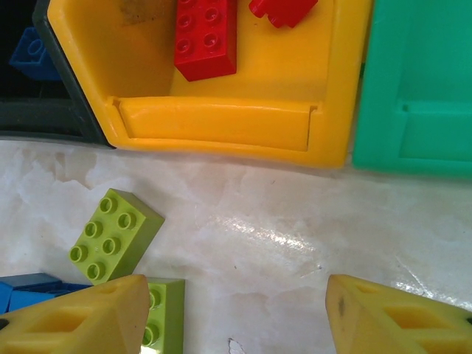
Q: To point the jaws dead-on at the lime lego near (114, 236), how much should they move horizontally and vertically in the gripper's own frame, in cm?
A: To center the lime lego near (114, 236) on the tool axis, the gripper moves 6.7 cm to the left and 2.5 cm down.
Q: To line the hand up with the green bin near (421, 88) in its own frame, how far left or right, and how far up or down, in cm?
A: Aligning the claw with the green bin near (421, 88) in the tool frame takes 8.9 cm to the right and 5.2 cm up.
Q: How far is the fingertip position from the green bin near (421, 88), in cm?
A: 12.8 cm from the fingertips.
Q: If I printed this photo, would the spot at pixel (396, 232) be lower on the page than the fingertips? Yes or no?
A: No.
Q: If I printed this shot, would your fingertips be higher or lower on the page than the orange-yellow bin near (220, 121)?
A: The fingertips are lower in the shot.
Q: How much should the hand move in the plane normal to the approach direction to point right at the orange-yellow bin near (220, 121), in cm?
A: Move 0.7 cm to the left and 4.0 cm up.
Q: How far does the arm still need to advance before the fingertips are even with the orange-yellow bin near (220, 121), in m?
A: Around 0.057 m to go.
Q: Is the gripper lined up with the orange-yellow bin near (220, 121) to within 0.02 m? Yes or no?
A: no
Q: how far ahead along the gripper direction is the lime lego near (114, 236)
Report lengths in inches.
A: Looks like 2.4 in.
